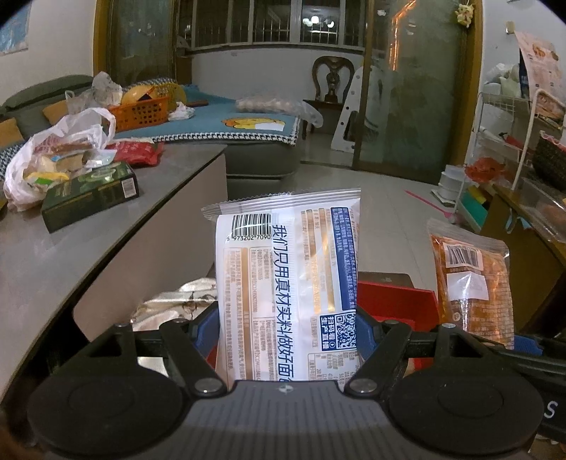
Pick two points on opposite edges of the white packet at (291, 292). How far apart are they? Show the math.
True size ≈ 7.5 cm
Opposite edges: (218, 298), (356, 287)
Size in pixels = √((356 − 218)² + (298 − 287)²) = 138 px
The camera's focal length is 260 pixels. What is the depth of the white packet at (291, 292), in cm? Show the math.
Distance from the camera = focal length × true size ÷ size in pixels = 260 × 7.5 ÷ 138 = 14.1 cm
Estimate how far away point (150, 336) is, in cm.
8.9
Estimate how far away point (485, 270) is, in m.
0.14
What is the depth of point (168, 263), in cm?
47.1
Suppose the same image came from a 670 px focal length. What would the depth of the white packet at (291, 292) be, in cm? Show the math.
Distance from the camera = focal length × true size ÷ size in pixels = 670 × 7.5 ÷ 138 = 36.4 cm
